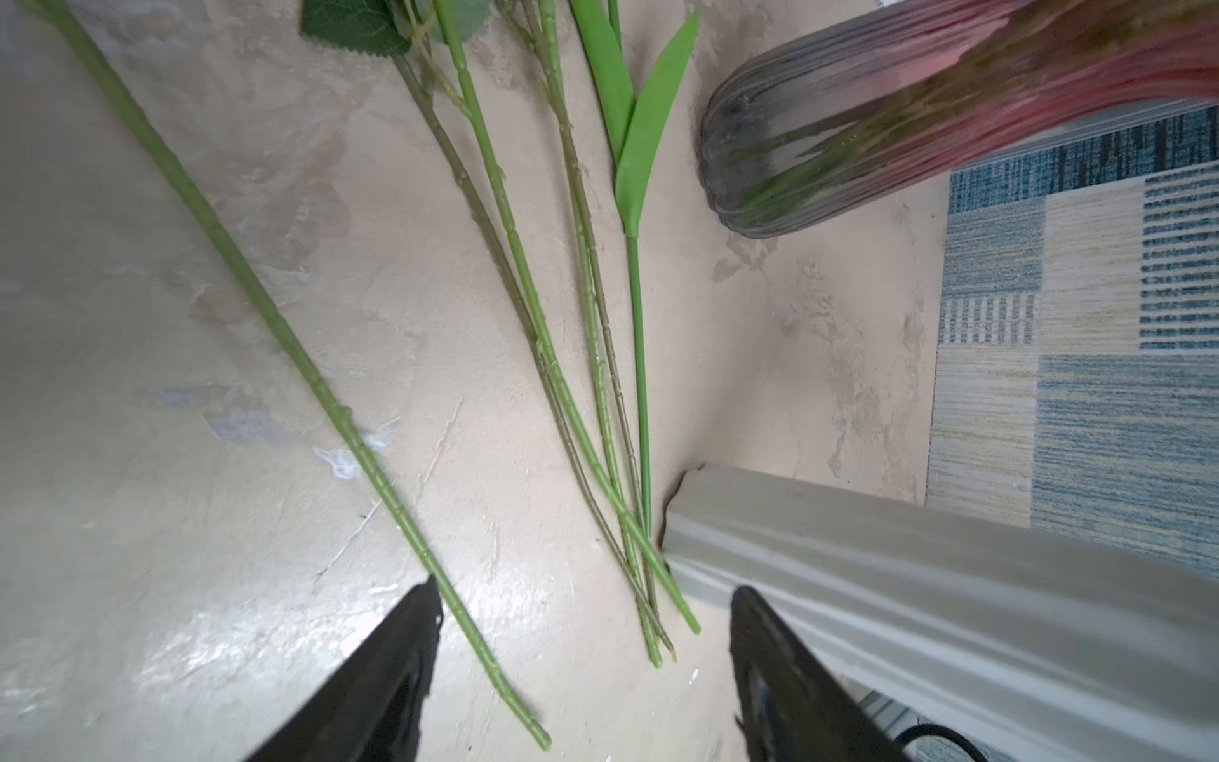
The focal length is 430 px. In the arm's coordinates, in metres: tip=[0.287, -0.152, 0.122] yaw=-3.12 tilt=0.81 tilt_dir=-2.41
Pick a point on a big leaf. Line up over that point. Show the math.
Big leaf: pixel (658, 93)
Spot straight below the gripper: (430, 505)
Offset right in the picture ≈ 0.105 m
Offset up in the picture ≈ 0.188 m
Picture right, in the arm's axes = (cos(yaw), sin(yaw)) = (cos(-3.12), sin(-3.12)) = (-1.000, -0.022)
Picture up, in the arm's axes = (-sin(yaw), cos(yaw)) = (0.022, -1.000)
Move = offset right × picture right + offset up × picture up = 0.105 × (-1.000, -0.022) + 0.188 × (0.022, -1.000) = (-0.101, -0.190) m
Goal = tip + move = (0.287, -0.152) + (-0.101, -0.190) = (0.186, -0.342) m
Length of the move = √((-0.101)² + (-0.190)²) = 0.215 m
Already lined up (within 0.02 m)? 0.215 ≥ 0.02, so no
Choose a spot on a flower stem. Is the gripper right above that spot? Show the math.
Flower stem: pixel (188, 194)
Spot straight below the gripper: (430, 505)
Offset right in the picture ≈ -0.075 m
Offset up in the picture ≈ 0.103 m
Picture right, in the arm's axes = (cos(yaw), sin(yaw)) = (cos(-3.12), sin(-3.12)) = (-1.000, -0.022)
Picture up, in the arm's axes = (-sin(yaw), cos(yaw)) = (0.022, -1.000)
Move = offset right × picture right + offset up × picture up = -0.075 × (-1.000, -0.022) + 0.103 × (0.022, -1.000) = (0.077, -0.101) m
Goal = tip + move = (0.287, -0.152) + (0.077, -0.101) = (0.364, -0.253) m
Length of the move = √(0.077² + (-0.101)²) = 0.127 m
Lined up (within 0.02 m)? 0.127 ≥ 0.02, so no
